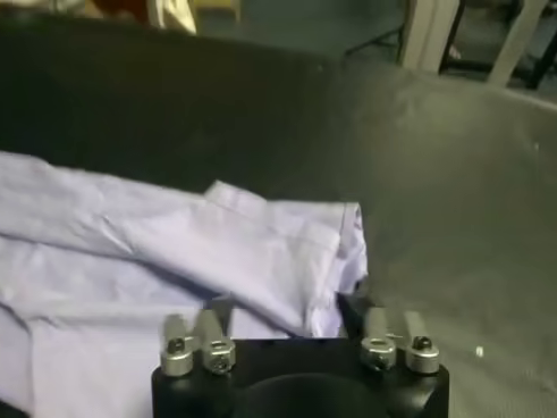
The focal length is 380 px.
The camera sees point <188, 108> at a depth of 47 centimetres.
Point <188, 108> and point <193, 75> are 8 centimetres apart.
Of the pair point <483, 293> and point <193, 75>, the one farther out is point <193, 75>.
